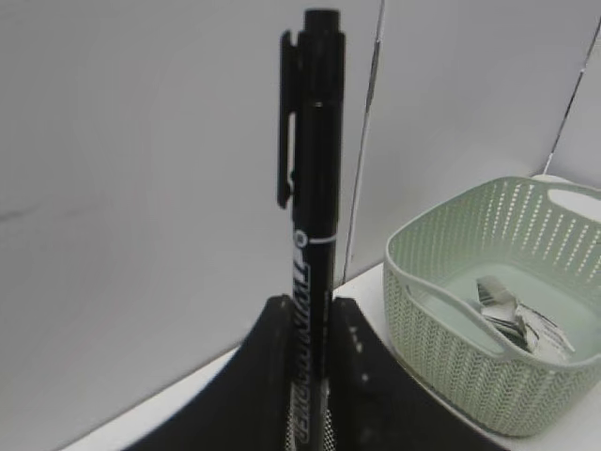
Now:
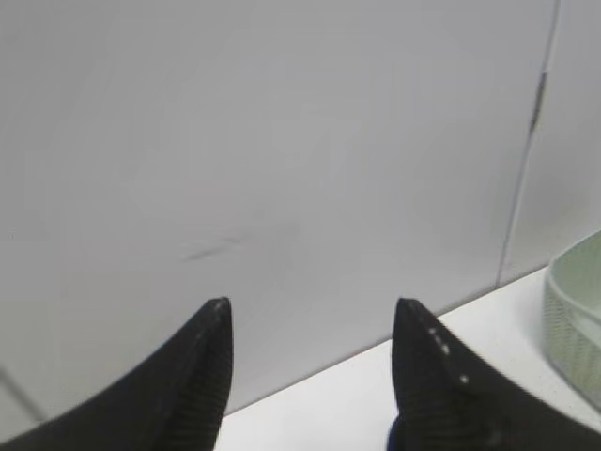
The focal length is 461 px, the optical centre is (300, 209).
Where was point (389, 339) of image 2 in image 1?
[235, 348]
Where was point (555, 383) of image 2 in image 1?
hidden
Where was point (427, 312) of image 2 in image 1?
on the gripper
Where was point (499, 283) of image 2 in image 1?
[345, 277]
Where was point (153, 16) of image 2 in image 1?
out of view
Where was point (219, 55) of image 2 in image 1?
out of view
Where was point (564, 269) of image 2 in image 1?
[402, 250]
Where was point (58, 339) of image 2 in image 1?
out of view
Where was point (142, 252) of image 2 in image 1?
out of view
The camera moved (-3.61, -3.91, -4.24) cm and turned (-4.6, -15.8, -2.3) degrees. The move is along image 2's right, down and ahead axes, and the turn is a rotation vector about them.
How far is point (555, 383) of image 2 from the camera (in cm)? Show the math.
Same point in image 1: hidden, so can't triangulate
Depth ≈ 37.8 cm
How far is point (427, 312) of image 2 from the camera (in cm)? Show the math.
Same point in image 1: it moves with the camera, so can't triangulate
Depth ≈ 10.9 cm
